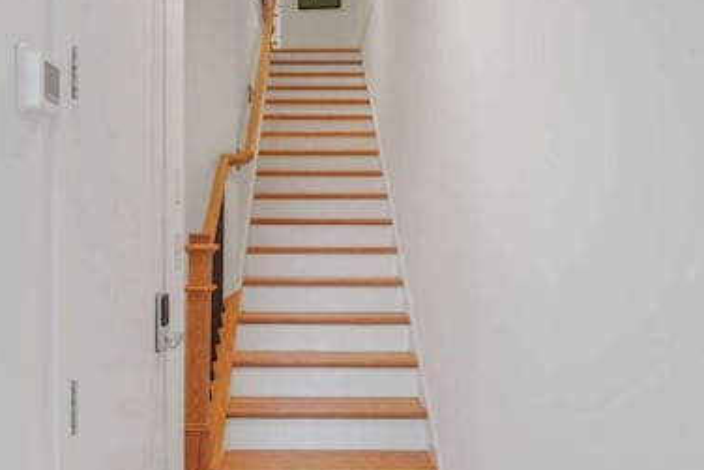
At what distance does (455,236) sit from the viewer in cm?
271

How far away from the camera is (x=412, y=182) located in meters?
3.86

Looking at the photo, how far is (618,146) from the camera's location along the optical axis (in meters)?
1.27

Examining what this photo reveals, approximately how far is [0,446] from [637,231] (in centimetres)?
103

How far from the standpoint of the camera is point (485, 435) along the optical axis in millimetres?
2258

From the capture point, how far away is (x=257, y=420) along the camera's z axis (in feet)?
10.8

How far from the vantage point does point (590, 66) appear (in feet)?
4.58

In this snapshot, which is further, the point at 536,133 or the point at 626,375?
the point at 536,133

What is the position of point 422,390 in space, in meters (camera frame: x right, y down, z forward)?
(0.32, 0.72, 3.46)

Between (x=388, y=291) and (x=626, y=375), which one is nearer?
(x=626, y=375)

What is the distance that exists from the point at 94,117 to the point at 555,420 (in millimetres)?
1165

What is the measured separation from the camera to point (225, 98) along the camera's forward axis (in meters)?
4.58

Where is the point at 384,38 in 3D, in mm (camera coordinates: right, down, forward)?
(224, -1366, 5131)

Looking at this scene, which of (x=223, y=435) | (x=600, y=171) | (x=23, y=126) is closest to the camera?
(x=23, y=126)

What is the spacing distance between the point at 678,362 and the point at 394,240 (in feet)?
11.4

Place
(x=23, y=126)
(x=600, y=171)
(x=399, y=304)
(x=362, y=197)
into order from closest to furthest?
(x=23, y=126)
(x=600, y=171)
(x=399, y=304)
(x=362, y=197)

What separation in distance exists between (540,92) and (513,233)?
1.28 feet

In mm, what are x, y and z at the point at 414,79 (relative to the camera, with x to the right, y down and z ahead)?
(315, -788, 3752)

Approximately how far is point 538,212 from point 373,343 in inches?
88.0

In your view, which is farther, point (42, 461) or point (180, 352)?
point (180, 352)

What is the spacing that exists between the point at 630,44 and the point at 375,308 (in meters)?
2.98

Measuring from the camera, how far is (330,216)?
4833 mm

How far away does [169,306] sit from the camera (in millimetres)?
2274
